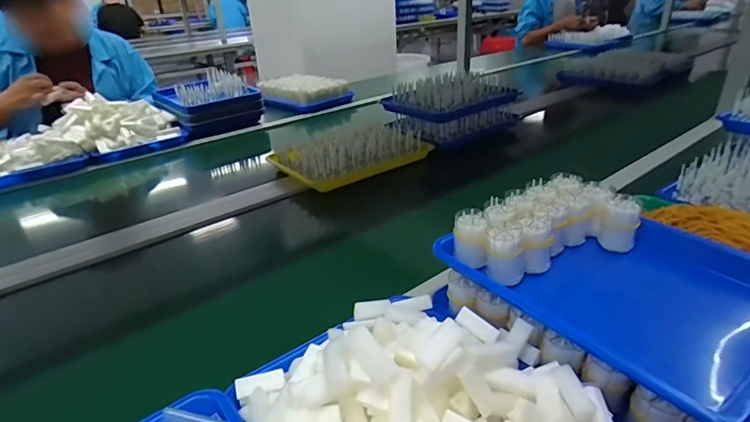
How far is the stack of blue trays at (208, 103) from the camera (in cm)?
135.8
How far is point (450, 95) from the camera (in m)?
1.089
